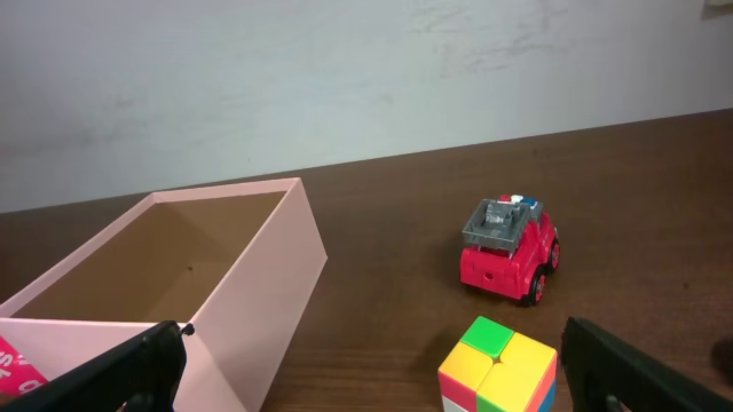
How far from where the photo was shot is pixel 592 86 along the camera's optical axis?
559 millimetres

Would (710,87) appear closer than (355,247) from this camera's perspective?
No

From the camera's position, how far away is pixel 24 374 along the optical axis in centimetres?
33.3

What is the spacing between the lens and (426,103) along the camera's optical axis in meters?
0.606

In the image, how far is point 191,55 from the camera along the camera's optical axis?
2.028ft

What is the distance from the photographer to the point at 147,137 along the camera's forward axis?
710mm

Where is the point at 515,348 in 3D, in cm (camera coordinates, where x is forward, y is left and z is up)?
(21.5, -8.9, -8.3)

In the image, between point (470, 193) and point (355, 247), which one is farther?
point (470, 193)

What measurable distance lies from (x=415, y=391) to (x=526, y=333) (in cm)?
9.4

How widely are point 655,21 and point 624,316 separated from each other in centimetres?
46.0

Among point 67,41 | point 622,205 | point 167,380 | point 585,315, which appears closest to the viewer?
point 167,380

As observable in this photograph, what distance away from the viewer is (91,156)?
2.458ft

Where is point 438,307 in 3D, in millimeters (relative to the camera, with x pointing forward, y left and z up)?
(316, -64, -87)

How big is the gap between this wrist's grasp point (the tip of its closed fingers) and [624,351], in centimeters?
5.7

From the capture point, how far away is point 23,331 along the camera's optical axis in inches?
10.51

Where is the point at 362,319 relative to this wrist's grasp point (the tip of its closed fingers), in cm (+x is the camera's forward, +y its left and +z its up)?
(22.9, 0.0, -6.5)

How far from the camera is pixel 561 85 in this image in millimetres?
564

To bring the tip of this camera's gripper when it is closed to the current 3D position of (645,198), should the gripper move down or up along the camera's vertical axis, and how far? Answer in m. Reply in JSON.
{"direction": "up", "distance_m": 0.041}

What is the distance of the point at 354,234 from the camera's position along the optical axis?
446mm

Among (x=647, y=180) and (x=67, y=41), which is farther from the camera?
(x=67, y=41)

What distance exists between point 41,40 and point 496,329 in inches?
33.32

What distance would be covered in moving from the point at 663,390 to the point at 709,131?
0.590 meters

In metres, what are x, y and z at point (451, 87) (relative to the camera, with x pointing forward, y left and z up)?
(0.588, -0.141, 0.186)

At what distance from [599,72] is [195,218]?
1.966ft

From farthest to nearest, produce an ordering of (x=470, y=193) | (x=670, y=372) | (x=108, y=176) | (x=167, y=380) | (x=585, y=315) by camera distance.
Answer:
1. (x=108, y=176)
2. (x=470, y=193)
3. (x=585, y=315)
4. (x=167, y=380)
5. (x=670, y=372)

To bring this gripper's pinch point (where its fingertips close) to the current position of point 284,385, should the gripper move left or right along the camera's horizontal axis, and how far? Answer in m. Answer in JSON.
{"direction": "left", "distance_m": 0.060}

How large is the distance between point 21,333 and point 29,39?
0.632 m
